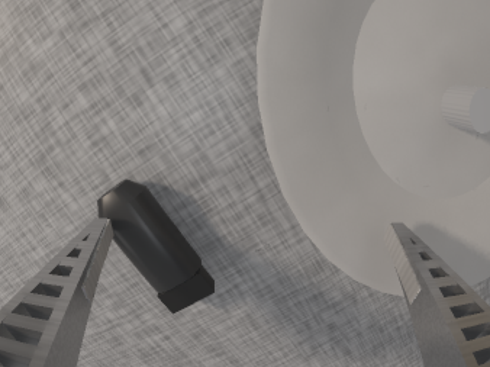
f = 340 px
### Robot hand: nearer to the plug seen at x=155, y=245 or to the plate seen at x=386, y=61?
The plug

### Robot hand: nearer to the surface at x=290, y=257 or to the surface at x=160, y=15?
The surface at x=290, y=257

